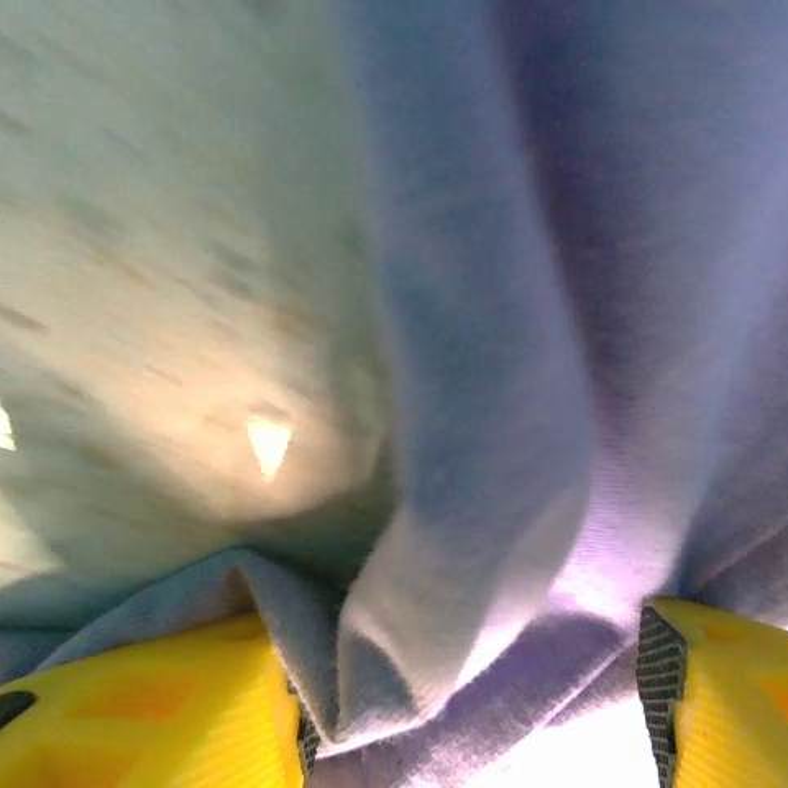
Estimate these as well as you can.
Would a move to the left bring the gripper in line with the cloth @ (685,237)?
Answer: No
